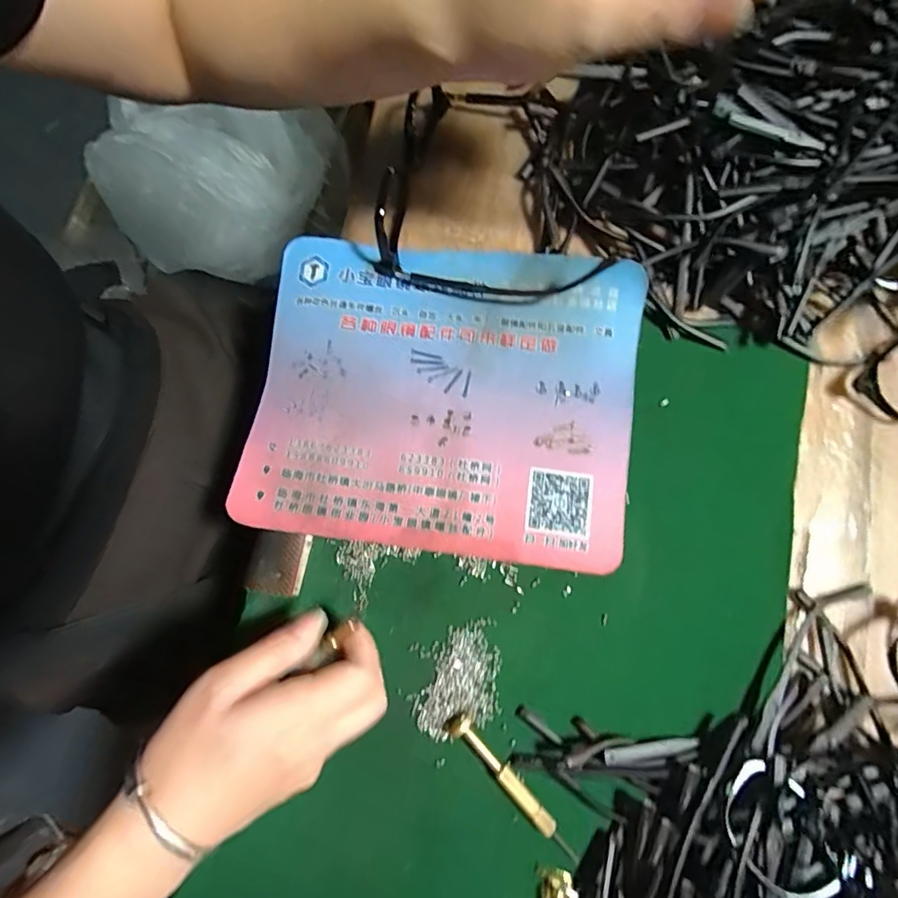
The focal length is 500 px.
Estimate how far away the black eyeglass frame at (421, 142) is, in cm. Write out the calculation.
Opposite edges: (375, 261), (618, 261)
Actual size across the view ≈ 15.9 cm
Apparent size = 618 − 375 = 243 px
Depth = focal length × actual size ÷ apparent size = 500 × 15.9 ÷ 243 = 32.7 cm
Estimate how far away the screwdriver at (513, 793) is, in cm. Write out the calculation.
Opposite edges: (450, 719), (578, 858)
Actual size across the view ≈ 10.3 cm
Apparent size = √((578 − 450)² + (858 − 719)²) = 189 px
Depth = focal length × actual size ÷ apparent size = 500 × 10.3 ÷ 189 = 27.2 cm
